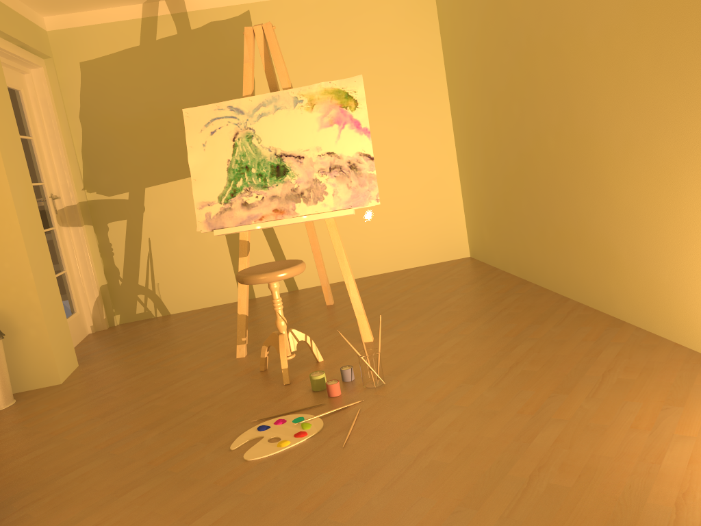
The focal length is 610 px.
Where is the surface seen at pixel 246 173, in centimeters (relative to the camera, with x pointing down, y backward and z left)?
(-50, -341, 59)

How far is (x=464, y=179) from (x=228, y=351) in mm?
2488

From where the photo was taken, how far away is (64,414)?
304 centimetres

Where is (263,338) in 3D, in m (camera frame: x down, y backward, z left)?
(0.47, -3.79, 0.54)

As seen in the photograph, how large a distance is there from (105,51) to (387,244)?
268cm

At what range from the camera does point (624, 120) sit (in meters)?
2.70

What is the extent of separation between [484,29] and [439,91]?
989 mm

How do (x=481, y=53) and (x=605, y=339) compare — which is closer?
(x=605, y=339)

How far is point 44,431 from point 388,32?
148 inches

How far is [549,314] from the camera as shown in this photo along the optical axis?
10.9 ft

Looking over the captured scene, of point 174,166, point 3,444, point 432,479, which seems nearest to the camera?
point 432,479

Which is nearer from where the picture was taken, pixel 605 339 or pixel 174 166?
pixel 605 339

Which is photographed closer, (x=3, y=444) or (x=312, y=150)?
(x=3, y=444)

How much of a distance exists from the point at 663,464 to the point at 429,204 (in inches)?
140

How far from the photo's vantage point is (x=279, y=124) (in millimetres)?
3392

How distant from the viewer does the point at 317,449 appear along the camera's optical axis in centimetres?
221

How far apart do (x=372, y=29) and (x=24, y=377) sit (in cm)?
354

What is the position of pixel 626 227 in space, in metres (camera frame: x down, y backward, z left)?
(-0.16, -2.84, -1.29)

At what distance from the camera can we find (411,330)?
11.3 feet

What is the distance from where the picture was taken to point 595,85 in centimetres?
287

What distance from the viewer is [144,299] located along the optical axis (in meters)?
4.93

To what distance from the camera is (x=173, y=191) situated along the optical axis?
190 inches

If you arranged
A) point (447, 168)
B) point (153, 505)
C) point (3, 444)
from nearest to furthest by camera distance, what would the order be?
point (153, 505)
point (3, 444)
point (447, 168)
